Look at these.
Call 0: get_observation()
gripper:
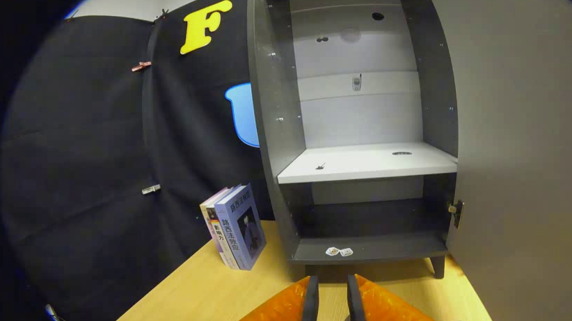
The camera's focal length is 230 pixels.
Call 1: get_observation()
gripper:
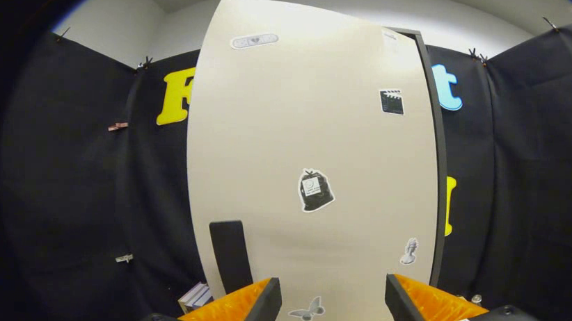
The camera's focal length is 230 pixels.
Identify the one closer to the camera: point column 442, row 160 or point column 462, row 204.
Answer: Point column 442, row 160 is nearer the lens.
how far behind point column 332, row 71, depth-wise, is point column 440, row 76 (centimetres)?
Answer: That's about 50.8 cm.
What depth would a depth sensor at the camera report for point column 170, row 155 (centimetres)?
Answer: Around 81.8 cm.
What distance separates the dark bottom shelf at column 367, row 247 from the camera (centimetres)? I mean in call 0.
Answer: It's 41.7 cm away.
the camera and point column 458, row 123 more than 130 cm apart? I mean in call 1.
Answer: No.
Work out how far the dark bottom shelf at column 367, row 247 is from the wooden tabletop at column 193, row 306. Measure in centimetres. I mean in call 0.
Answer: It comes to 47.8 cm.
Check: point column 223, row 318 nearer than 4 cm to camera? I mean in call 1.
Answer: No.
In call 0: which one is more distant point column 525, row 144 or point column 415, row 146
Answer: Point column 415, row 146.
